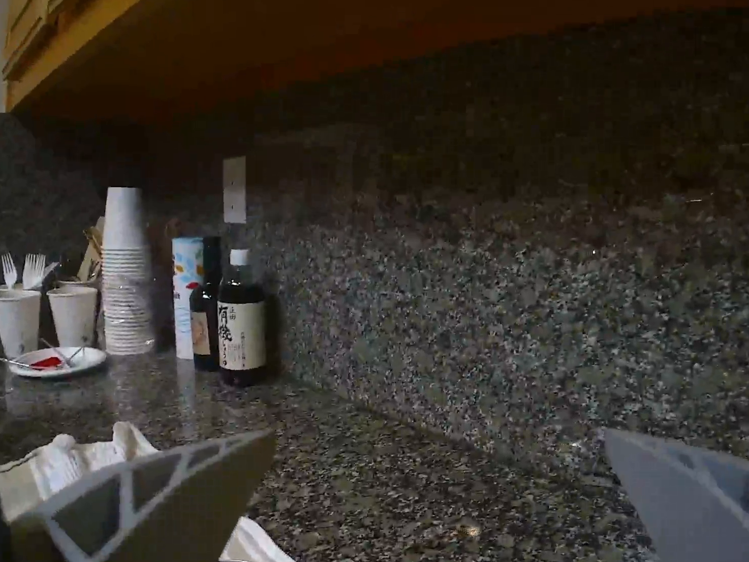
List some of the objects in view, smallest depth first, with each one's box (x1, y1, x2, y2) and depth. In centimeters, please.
- small white plate: [7, 347, 107, 380], 76.1 cm
- white paper cup: [103, 187, 147, 250], 81.9 cm
- white paper bowl stack: [101, 187, 157, 355], 83.8 cm
- white paper cup: [48, 287, 97, 347], 84.2 cm
- white plastic fork: [22, 254, 46, 290], 90.0 cm

